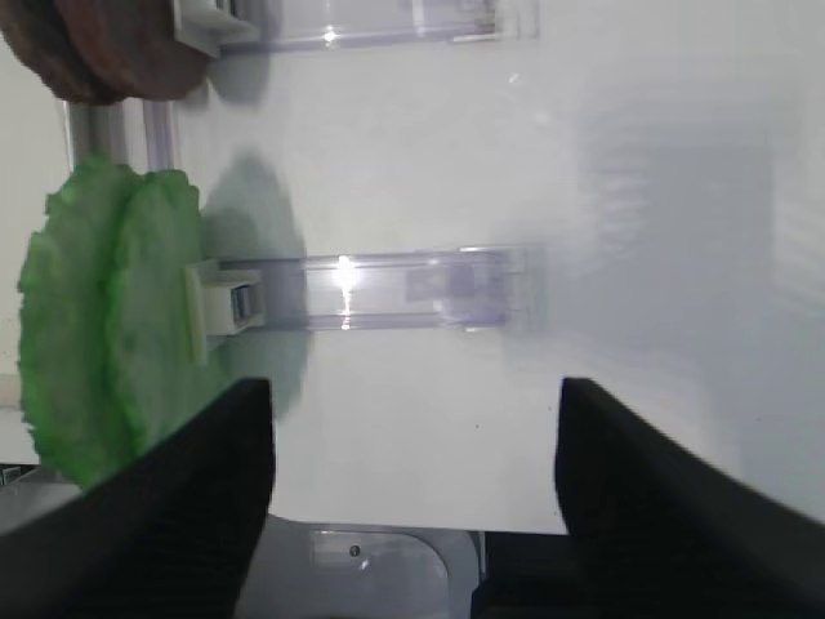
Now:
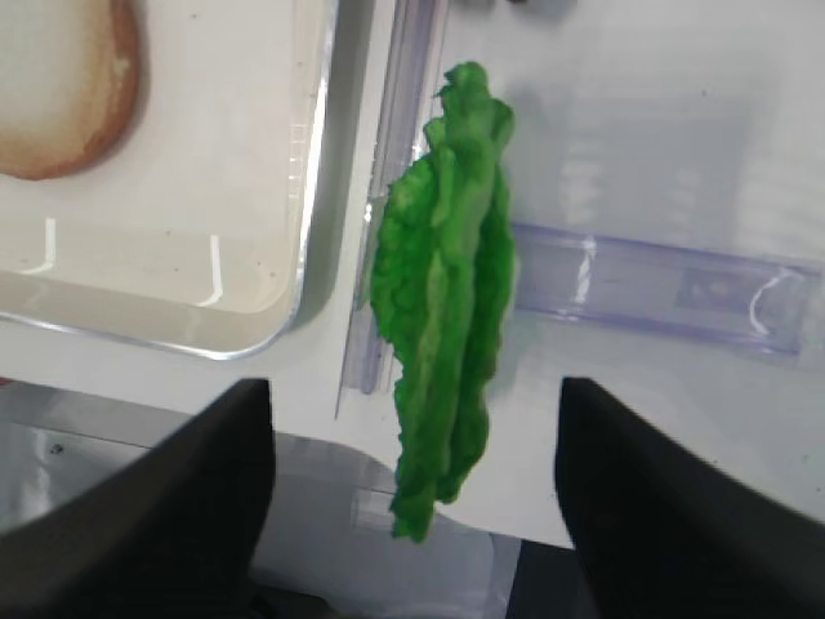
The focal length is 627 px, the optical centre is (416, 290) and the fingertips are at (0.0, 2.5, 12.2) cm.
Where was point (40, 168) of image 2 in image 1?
out of view
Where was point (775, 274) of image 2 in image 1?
[473, 260]
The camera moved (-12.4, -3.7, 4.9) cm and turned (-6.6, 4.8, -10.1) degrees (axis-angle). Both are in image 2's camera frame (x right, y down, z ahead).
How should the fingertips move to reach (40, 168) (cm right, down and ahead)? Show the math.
Same point in image 1: out of view, so can't triangulate
Depth by eye ≈ 23.3 cm
Right of the camera ≈ -13.8 cm
Down from the camera ≈ -4.5 cm
Offset = (right, down, depth) − fingertips = (-13.8, -4.5, 23.3) − (0.0, 2.5, 12.2) = (-13.8, -7.0, 11.1) cm
If I closed now, would that point be between the fingertips? no
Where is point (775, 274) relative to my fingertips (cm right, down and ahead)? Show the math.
Same point in image 1: (473, 260)
Lens distortion: small
Without the rotation = (473, 260) rotated by (6.6, -4.8, 10.1) degrees = (432, 193)
Parallax in x = 432 − 775 = -343 px
Pixels from centre = 432 − 416 = 16 px
Depth = (focal length × move right − pixels from centre × move ahead) / parallax = (627 × (-12.4) − 16 × 4.9) / (-343) = (-7774.8 − 78.4) / (-343) = -7853.2 / (-343) = 22.9 cm
Right of the camera = (x − centre x) × depth / focal length = (775 − 416) × 22.9 / 627 = 13.1 cm
Down from the camera = (y − centre y) × depth / focal length = (274 − 290) × 22.9 / 627 = -0.6 cm
Offset = (right, down, depth) − fingertips = (13.1, -0.6, 22.9) − (0.0, 2.5, 12.2) = (13.1, -3.1, 10.7) cm
If I closed now, would that point be between the fingertips? no
